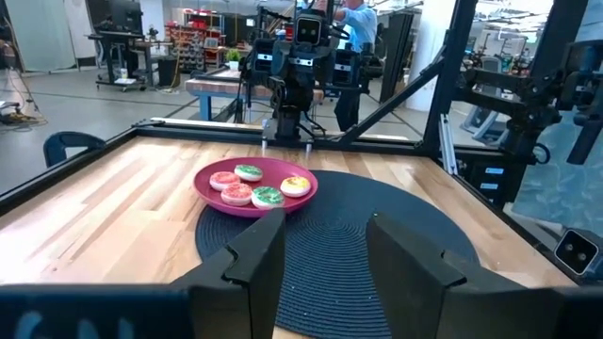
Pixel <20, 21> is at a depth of 416.7 centimetres.
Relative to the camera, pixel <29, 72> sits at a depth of 436.1 centimetres.
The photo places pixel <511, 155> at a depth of 79.9 centimetres.
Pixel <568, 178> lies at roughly 216.6 centimetres from the camera.
